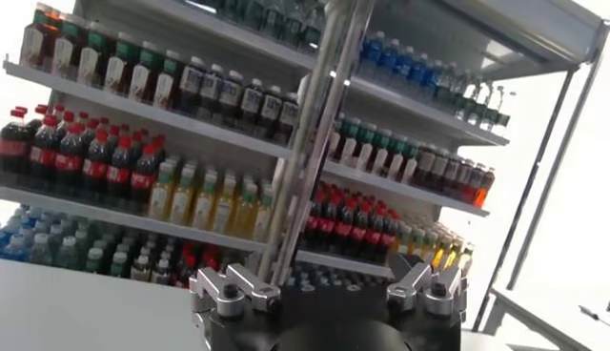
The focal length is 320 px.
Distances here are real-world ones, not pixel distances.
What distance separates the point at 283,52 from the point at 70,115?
78.5cm

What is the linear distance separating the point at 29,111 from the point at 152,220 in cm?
51.4

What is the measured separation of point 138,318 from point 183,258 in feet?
2.23

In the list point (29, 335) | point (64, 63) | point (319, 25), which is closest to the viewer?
point (29, 335)

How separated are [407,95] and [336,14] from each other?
1.464 ft

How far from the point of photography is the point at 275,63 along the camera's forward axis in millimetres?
1267

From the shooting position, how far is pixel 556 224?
242.0 cm

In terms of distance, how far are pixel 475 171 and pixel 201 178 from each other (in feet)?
3.88

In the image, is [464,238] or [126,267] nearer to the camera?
[126,267]

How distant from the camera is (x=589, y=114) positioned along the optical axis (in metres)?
2.30

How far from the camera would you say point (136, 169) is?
1.02 m

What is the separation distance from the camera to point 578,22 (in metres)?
1.23

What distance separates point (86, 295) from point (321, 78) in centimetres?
93.3

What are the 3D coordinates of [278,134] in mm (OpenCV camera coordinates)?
(-99, -171, 1182)

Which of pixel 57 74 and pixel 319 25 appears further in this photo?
pixel 319 25

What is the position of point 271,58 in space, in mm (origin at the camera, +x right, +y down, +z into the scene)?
(-132, -472, 1216)

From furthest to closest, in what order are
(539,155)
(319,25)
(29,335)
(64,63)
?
(539,155)
(319,25)
(64,63)
(29,335)

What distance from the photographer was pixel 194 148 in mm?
1366

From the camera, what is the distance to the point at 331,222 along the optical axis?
48.94 inches

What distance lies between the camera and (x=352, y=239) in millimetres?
1283

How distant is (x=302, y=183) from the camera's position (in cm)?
106.3

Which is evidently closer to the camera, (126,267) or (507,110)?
(126,267)

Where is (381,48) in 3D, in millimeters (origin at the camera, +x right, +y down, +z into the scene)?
(305, -527, 1249)
